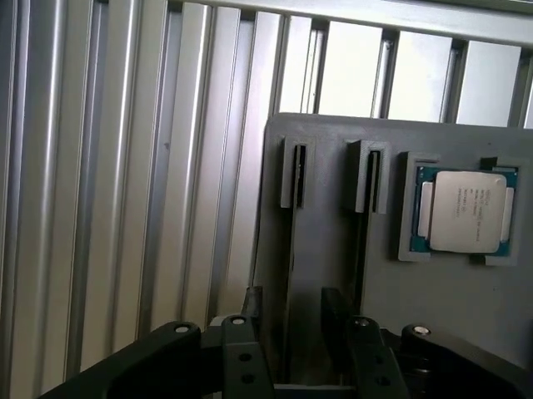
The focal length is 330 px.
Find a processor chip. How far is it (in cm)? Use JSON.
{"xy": [466, 211], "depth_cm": 16.6}
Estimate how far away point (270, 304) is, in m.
0.185
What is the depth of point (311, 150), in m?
0.161
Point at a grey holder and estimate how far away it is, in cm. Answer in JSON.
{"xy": [333, 248], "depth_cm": 18.0}
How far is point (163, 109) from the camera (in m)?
0.182
